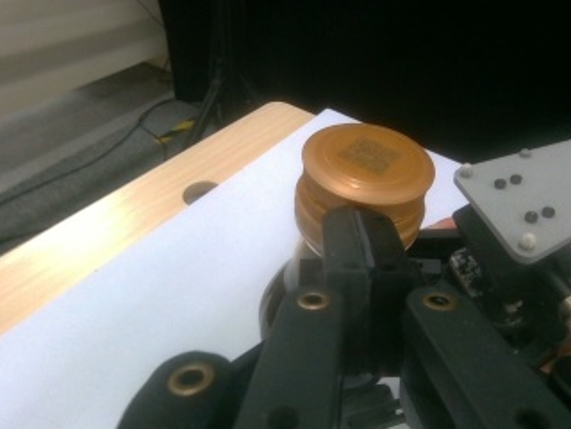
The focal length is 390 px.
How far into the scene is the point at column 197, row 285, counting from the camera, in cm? Maybe 36.5cm.
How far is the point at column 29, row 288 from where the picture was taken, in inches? 14.9in.
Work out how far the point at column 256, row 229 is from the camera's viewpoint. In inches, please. Close to 16.5in.
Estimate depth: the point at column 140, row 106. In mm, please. About 1866mm.
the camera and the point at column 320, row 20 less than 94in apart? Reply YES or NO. YES
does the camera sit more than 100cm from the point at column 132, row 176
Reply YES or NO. YES
